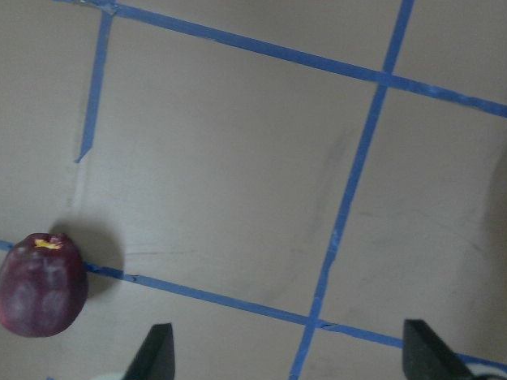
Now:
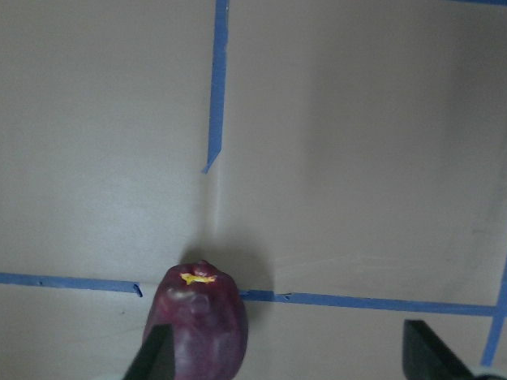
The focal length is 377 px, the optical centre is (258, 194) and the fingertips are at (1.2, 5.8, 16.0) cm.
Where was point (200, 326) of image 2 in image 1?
[33, 281]
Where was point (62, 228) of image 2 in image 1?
out of view
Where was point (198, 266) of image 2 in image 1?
[55, 237]
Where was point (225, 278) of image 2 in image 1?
[71, 249]
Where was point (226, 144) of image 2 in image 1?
[97, 144]
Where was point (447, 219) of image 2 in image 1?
[271, 236]
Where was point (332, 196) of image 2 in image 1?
[179, 201]
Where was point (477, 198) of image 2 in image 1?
[296, 223]
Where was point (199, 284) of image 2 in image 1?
[44, 248]
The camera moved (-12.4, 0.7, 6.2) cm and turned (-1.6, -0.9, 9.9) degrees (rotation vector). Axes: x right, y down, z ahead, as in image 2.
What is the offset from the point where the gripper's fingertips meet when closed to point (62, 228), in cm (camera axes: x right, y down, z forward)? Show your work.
Same point in image 1: out of view, so can't triangulate
Depth by eye ≈ 29.6 cm
Right of the camera = (x - centre x) × depth / focal length = (62 - 258) × 29.6 / 377 = -15.4 cm
Down from the camera = (y - centre y) × depth / focal length = (228 - 194) × 29.6 / 377 = 2.7 cm
From the fingertips = (right, down, depth) - fingertips = (-15.4, 2.7, 29.6) - (1.2, 5.8, 16.0) = (-16.6, -3.1, 13.6) cm
If I closed now, would that point be between the fingertips? no
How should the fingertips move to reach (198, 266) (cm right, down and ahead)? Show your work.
Same point in image 1: (55, 237)
Lens distortion: small
With the camera's turn undone = (55, 237) rotated by (1.6, 0.9, -9.9) degrees = (73, 259)
Parallax in x = 73 - 198 = -125 px
Pixels from centre = 73 - 258 = -185 px
Depth = (focal length × move right - pixels from centre × move ahead) / parallax = (377 × (-12.4) - (-185) × 6.2) / (-125) = (-4674.8 - (-1147)) / (-125) = -3527.8 / (-125) = 28.2 cm
Right of the camera = (x - centre x) × depth / focal length = (198 - 258) × 28.2 / 377 = -4.5 cm
Down from the camera = (y - centre y) × depth / focal length = (266 - 194) × 28.2 / 377 = 5.4 cm
From the fingertips = (right, down, depth) - fingertips = (-4.5, 5.4, 28.2) - (1.2, 5.8, 16.0) = (-5.7, -0.4, 12.2) cm
If I closed now, would that point be between the fingertips? no
